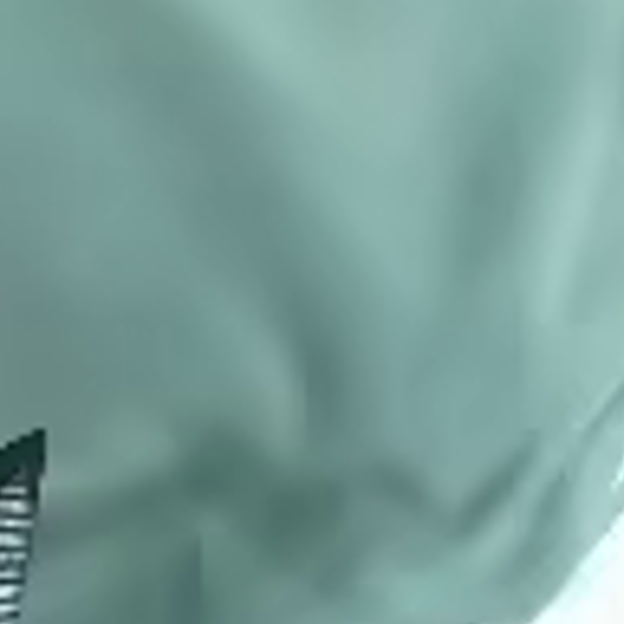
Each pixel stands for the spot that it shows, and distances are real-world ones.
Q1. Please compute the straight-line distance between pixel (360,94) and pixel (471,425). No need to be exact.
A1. 0.09 meters

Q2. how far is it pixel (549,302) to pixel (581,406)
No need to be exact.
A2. 0.03 meters

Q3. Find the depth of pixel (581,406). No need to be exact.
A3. 0.42 meters

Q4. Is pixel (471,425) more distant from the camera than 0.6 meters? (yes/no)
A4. No

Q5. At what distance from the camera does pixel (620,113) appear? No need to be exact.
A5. 0.43 meters

